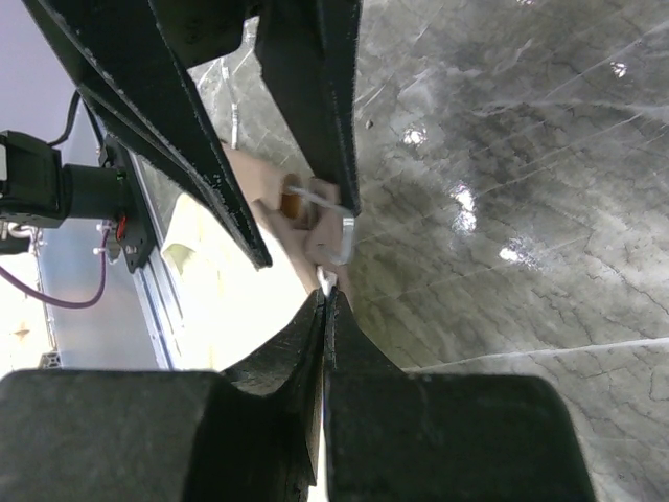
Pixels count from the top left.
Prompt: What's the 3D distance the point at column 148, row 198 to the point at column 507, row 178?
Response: My estimate is 413 mm.

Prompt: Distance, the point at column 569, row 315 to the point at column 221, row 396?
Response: Around 167 mm.

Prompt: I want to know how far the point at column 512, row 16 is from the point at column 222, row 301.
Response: Around 286 mm, point to point.

